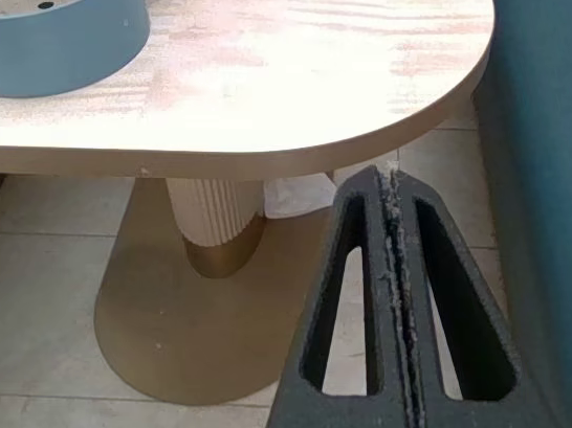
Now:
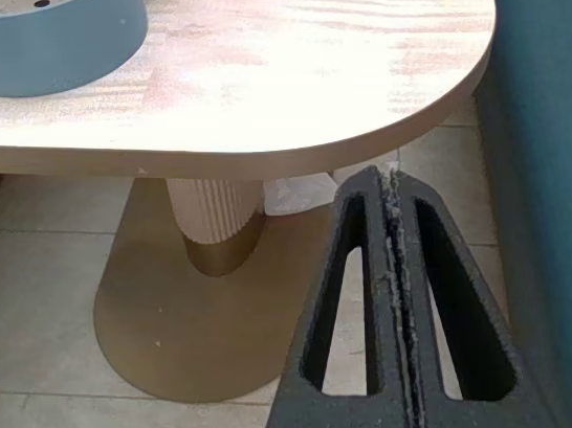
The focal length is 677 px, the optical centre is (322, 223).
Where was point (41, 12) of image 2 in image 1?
[44, 13]
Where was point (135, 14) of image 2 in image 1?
[138, 16]
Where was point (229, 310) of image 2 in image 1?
[230, 312]
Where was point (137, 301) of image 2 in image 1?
[138, 304]
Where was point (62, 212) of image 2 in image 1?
[63, 215]
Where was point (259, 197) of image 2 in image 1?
[259, 199]
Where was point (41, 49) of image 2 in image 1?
[44, 50]
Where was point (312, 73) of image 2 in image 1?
[313, 74]
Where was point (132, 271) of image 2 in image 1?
[133, 274]
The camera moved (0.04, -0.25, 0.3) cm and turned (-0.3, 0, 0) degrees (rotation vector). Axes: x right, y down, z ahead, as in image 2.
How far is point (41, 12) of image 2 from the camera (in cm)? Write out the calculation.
Same point in image 1: (44, 13)
Lens distortion: small
With the camera's turn undone = (44, 13) rotated by (0.3, 0, 0) degrees = (44, 9)
Parallax in x = 44 - 41 = 3 px, too small to triangulate
Depth ≈ 33.5 cm
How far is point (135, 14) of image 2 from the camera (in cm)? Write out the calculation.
Same point in image 1: (138, 16)
Lens distortion: small
With the camera's turn undone = (138, 16) rotated by (0.3, 0, 0) degrees = (138, 12)
Parallax in x = 138 - 135 = 3 px, too small to triangulate
Depth ≈ 38.1 cm
